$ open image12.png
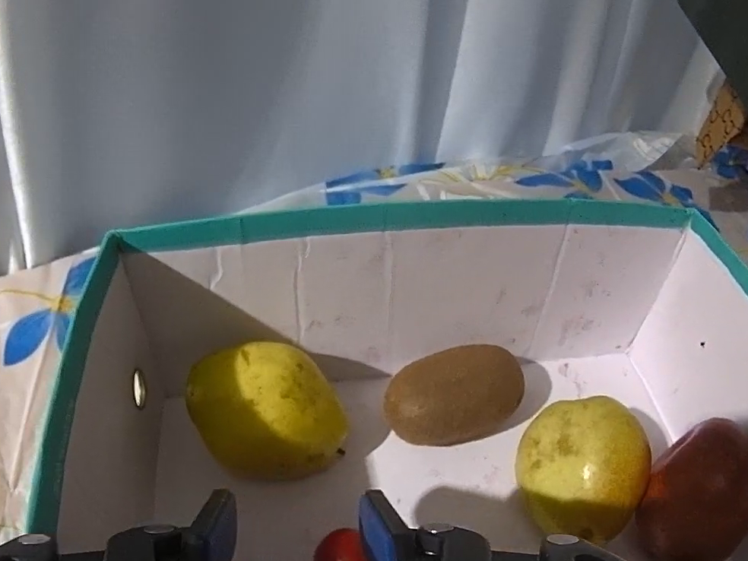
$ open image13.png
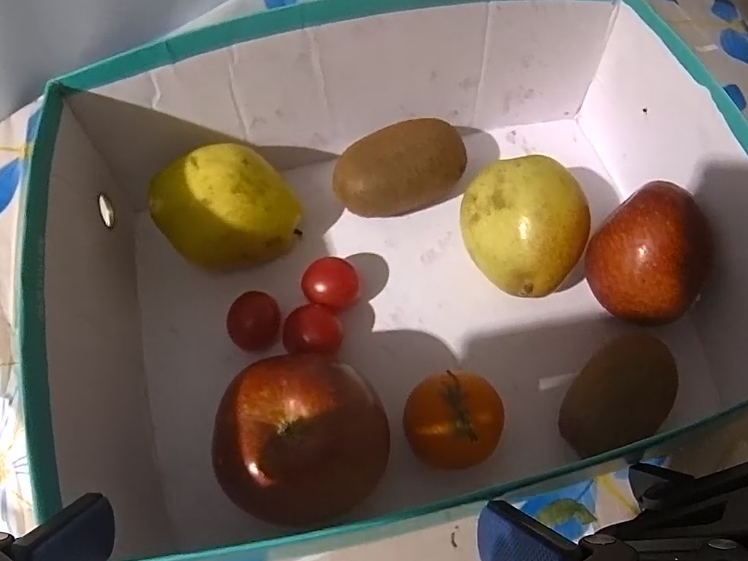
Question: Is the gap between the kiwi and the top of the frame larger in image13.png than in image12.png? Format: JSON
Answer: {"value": "no"}

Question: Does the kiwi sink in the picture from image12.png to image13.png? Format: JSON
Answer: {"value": "no"}

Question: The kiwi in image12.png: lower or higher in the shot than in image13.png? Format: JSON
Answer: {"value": "lower"}

